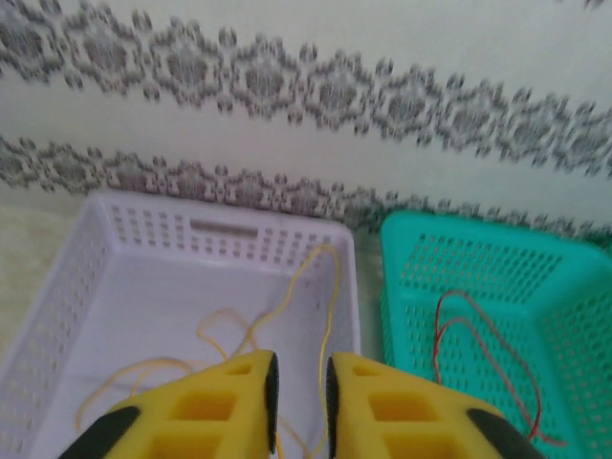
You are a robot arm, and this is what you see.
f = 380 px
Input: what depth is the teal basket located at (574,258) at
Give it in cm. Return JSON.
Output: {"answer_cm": 39.9}
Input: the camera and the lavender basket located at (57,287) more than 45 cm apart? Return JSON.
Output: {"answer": false}
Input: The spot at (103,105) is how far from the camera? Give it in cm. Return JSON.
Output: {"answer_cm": 31.5}
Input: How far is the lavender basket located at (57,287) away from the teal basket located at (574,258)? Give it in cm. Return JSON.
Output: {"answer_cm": 50.1}
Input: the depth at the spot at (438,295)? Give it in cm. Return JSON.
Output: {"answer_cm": 43.8}
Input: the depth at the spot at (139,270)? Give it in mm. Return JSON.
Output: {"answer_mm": 396}
